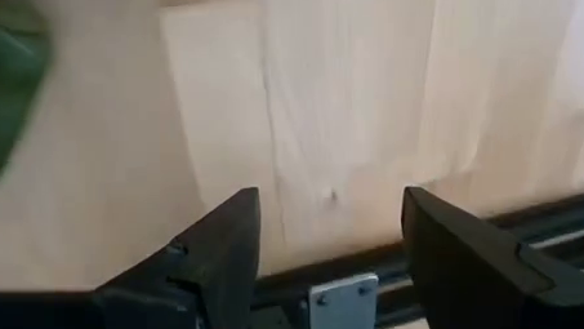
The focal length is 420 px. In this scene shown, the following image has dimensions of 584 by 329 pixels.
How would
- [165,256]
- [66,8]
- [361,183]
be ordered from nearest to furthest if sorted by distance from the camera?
[165,256] → [66,8] → [361,183]

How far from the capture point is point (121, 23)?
0.18 m

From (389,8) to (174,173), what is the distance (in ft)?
0.47

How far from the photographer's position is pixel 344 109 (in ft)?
0.78

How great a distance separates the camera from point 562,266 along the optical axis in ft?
0.22

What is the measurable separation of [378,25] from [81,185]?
17.7 centimetres

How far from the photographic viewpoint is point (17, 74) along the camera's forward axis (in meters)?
0.15

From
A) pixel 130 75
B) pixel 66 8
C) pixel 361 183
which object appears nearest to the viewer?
pixel 66 8

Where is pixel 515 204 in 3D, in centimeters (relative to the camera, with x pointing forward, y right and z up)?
(31.9, 17.0, -3.0)

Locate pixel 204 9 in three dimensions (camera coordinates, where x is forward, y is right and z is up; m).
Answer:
(0.191, -0.041, 0.072)

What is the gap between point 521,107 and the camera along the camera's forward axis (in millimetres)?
273

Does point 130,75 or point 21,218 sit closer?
point 130,75

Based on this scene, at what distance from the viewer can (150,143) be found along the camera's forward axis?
217 mm

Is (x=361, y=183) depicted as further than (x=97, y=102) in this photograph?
Yes

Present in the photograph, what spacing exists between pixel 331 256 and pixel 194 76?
0.515ft

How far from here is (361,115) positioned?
0.798ft

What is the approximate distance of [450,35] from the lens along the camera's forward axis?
0.763 ft

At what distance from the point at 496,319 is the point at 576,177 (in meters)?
0.32

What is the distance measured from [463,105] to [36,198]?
0.25 m

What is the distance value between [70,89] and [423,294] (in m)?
0.18

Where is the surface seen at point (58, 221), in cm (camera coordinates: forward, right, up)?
(22.4, -12.6, -3.0)

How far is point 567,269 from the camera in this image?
0.07 m

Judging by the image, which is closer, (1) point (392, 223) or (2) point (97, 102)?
(2) point (97, 102)
